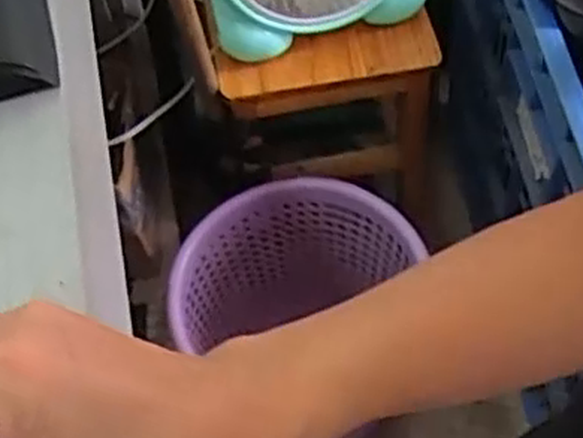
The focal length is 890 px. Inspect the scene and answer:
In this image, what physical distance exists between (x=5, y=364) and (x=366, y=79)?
66.0 cm

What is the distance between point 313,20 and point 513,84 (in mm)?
237

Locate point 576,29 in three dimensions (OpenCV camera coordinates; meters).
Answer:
(0.266, -0.177, 0.816)

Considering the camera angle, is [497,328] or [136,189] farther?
[136,189]

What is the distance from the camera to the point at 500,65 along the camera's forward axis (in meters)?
0.986

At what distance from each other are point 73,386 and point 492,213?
89.9cm

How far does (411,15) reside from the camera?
891 millimetres

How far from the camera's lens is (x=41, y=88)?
1.593 feet

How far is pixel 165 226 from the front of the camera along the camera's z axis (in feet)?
3.371

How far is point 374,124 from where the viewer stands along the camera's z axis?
122.2 cm

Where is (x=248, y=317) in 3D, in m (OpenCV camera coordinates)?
(-0.050, 0.118, 1.068)

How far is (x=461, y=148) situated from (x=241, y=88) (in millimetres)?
462

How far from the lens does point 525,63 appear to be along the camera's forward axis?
35.07 inches

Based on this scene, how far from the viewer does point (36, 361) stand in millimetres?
267

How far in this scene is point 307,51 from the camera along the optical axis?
0.874 meters

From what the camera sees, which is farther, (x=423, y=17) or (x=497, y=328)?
(x=423, y=17)

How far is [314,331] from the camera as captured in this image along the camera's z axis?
1.115 ft

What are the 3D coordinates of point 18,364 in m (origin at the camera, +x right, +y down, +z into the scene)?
(-0.080, 0.042, 0.265)

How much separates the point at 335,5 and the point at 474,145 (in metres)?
0.370

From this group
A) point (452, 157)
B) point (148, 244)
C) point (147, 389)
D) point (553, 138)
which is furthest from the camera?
point (452, 157)

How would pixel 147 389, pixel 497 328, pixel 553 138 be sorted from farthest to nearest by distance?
pixel 553 138 → pixel 497 328 → pixel 147 389

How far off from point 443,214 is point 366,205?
310 mm

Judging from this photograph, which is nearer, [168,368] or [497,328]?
[168,368]
